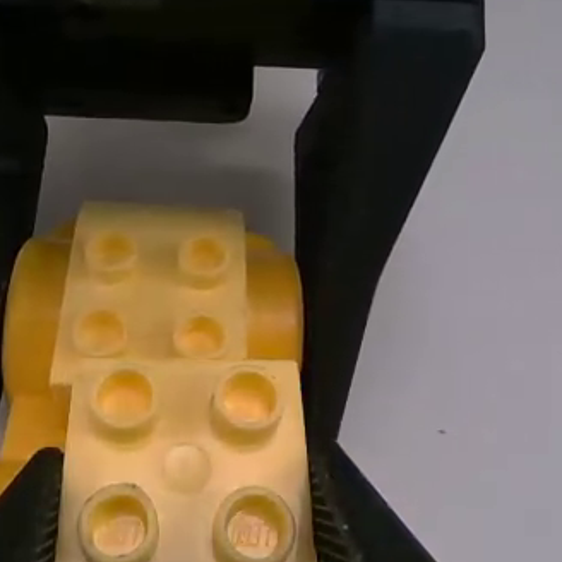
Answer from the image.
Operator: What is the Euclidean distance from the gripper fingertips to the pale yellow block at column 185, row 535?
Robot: 1.1 cm
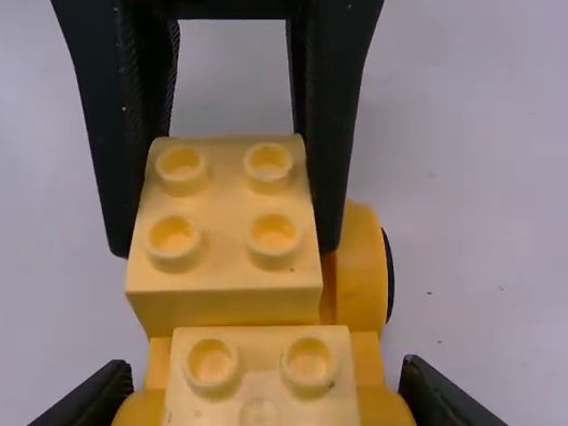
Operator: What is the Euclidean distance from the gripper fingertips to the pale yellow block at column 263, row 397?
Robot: 2.7 cm
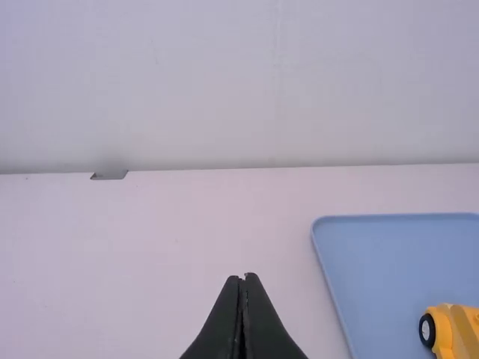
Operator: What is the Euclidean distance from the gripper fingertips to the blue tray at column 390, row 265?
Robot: 32.5 cm
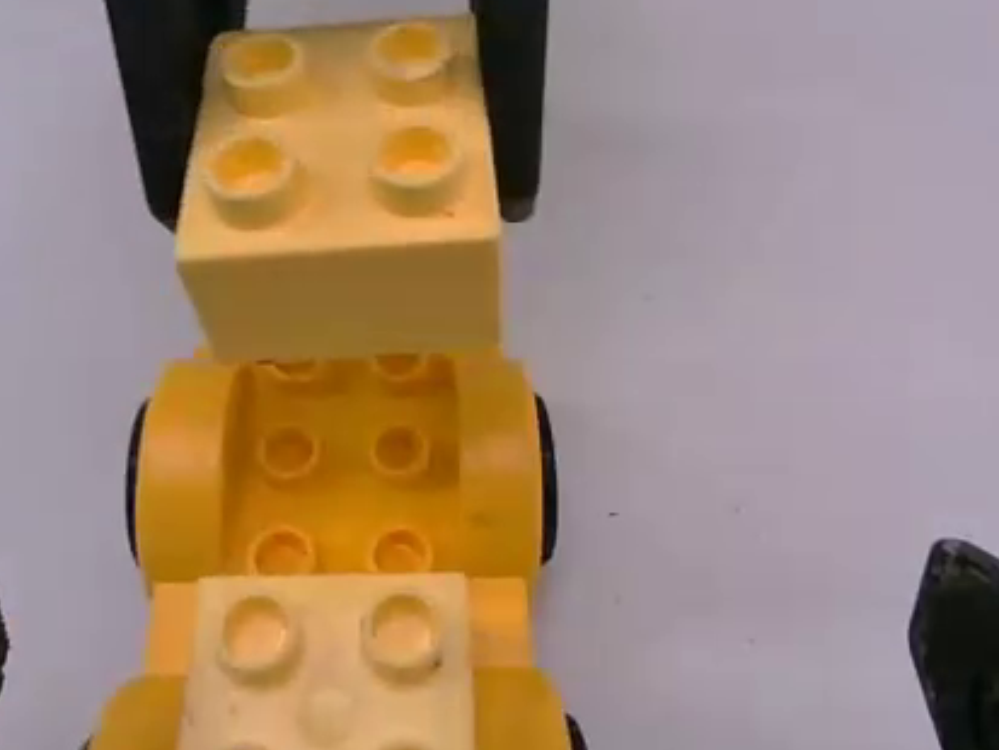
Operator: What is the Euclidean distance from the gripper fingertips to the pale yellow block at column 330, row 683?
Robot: 1.8 cm
